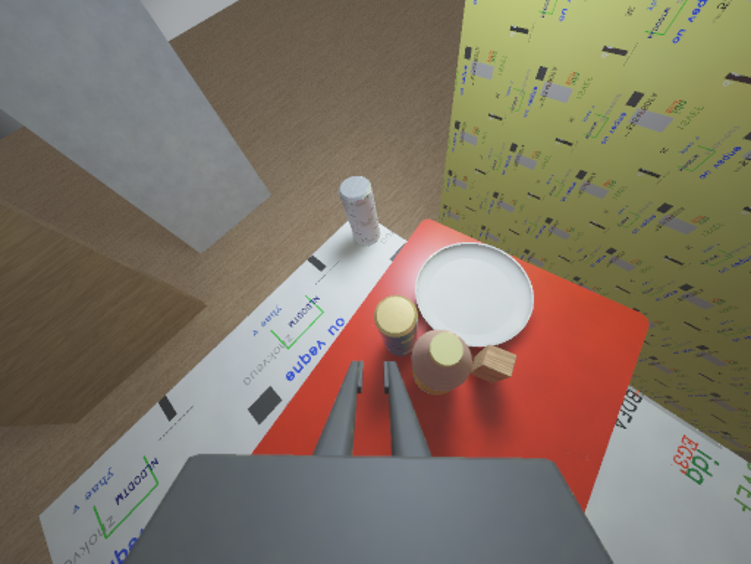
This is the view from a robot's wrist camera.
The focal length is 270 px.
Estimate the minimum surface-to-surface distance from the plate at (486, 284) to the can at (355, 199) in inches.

4.3

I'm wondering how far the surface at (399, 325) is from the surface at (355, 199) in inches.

8.3

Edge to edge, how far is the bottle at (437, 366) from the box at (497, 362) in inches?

0.7

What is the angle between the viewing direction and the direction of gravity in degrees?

26

